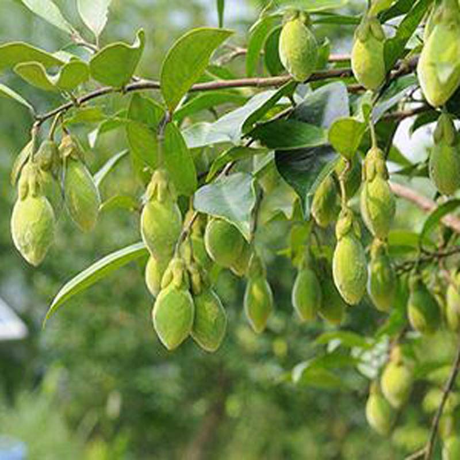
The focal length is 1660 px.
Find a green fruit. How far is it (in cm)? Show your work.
Position in the image: (349, 260)
Edge pixels: (346, 208), (353, 303)
Size in pixels = √((353 - 346)² + (303 - 208)²) = 95 px
True size ≈ 4.0 cm
Depth = focal length · true size / size in pixels = 1660 · 4.0 / 95 = 69.9 cm
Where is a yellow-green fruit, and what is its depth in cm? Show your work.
Position in the image: (376, 195)
Edge pixels: (373, 148), (380, 238)
Size in pixels = √((380 - 373)² + (238 - 148)²) = 90 px
True size ≈ 3.7 cm
Depth = focal length · true size / size in pixels = 1660 · 3.7 / 90 = 68.2 cm
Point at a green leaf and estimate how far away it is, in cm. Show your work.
Position in the image: (96, 274)
Edge pixels: (43, 321), (142, 243)
Size in pixels = √((142 - 43)² + (321 - 243)²) = 126 px
True size ≈ 5.6 cm
Depth = focal length · true size / size in pixels = 1660 · 5.6 / 126 = 73.8 cm
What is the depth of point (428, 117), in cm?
81.6
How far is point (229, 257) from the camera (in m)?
0.702
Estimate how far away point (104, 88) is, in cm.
69.6
